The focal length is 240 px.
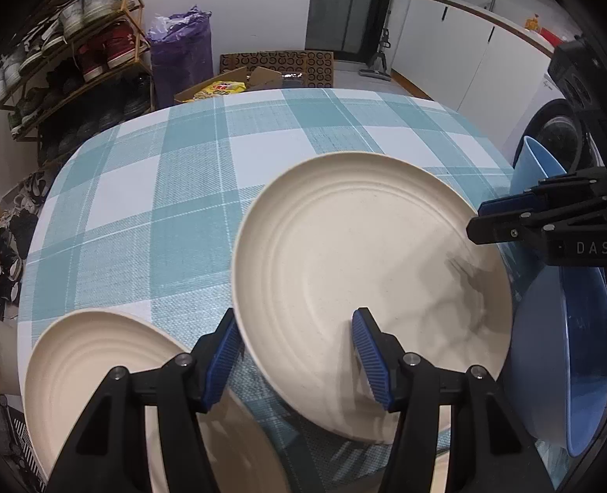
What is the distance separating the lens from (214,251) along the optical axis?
152mm

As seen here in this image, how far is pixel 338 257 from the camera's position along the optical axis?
0.152 m

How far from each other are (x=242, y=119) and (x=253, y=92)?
0.077 m

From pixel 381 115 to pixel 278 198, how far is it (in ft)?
0.720

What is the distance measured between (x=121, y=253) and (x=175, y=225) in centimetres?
5.0

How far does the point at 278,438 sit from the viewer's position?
9.9cm

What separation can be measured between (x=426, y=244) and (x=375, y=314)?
7.0 centimetres

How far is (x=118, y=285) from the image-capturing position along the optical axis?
0.427 feet

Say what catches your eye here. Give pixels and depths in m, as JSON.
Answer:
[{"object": "cream plate", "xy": [362, 272], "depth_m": 0.151}, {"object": "table", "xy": [183, 178], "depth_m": 0.182}]

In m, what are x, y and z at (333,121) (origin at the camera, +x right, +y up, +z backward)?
(0.035, 0.143, -0.245)

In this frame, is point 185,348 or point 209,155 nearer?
point 185,348

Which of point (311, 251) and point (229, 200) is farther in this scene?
point (229, 200)

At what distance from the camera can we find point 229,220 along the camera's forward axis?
0.165 metres

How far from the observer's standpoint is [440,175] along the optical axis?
221mm

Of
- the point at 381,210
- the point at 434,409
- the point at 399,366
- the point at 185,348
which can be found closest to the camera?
the point at 434,409

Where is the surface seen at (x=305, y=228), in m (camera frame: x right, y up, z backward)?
(0.002, 0.012, -0.154)

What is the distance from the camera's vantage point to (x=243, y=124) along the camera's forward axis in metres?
0.228

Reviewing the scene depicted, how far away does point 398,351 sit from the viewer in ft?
0.272
